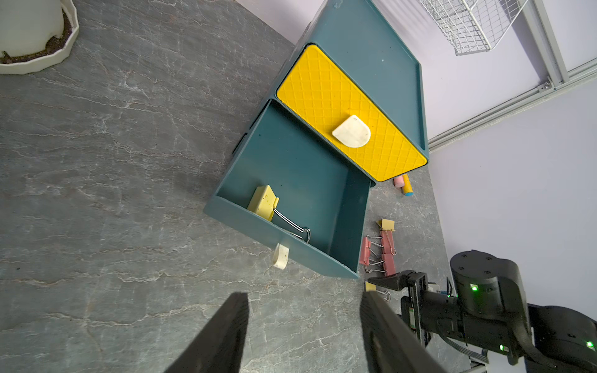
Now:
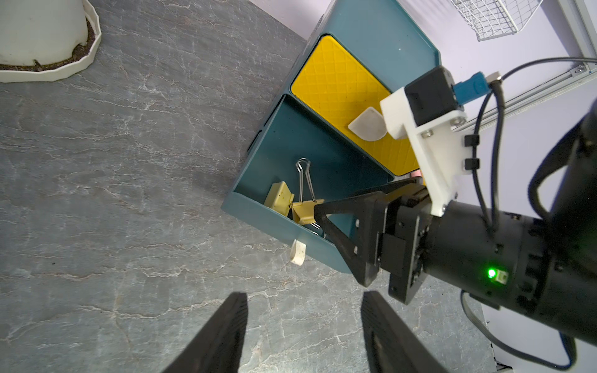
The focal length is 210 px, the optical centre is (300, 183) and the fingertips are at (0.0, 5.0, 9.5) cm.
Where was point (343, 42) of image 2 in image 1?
[327, 52]
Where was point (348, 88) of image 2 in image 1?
[332, 96]
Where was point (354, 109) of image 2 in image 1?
[338, 117]
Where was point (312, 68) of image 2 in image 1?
[297, 75]
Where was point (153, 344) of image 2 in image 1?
[127, 352]
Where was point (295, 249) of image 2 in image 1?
[278, 253]
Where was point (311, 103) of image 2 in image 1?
[297, 108]
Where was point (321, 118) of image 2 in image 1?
[306, 124]
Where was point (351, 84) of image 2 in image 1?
[335, 92]
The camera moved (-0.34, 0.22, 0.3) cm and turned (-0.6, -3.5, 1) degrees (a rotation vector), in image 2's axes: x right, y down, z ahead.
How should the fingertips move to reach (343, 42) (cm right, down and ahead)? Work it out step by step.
In image 1: (327, 52)
Lens distortion: small
With the camera's turn undone = (327, 52) rotated by (0.6, 3.5, -1) degrees = (338, 47)
Parallax in x = 338 - 343 = -5 px, too small to triangulate
Depth ~ 18.2 cm
Right of the camera ~ 3.7 cm
Down from the camera ~ -11.5 cm
From the fingertips = (right, down, depth) - fingertips = (3.7, -11.5, 18.2) - (0.0, 5.0, 9.5) = (3.7, -16.5, 8.7) cm
Is that point where the fingertips would close? no
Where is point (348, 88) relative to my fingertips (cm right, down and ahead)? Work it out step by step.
In image 1: (332, 96)
Lens distortion: small
With the camera's turn undone = (332, 96) rotated by (0.6, 3.5, -1) degrees = (344, 92)
Parallax in x = 344 - 348 = -4 px, too small to triangulate
Depth ~ 20.7 cm
Right of the camera ~ 4.7 cm
Down from the camera ~ -8.8 cm
From the fingertips = (right, down, depth) - fingertips = (4.7, -8.8, 20.7) - (0.0, 5.0, 9.5) = (4.7, -13.8, 11.2) cm
Is that point where the fingertips would close? no
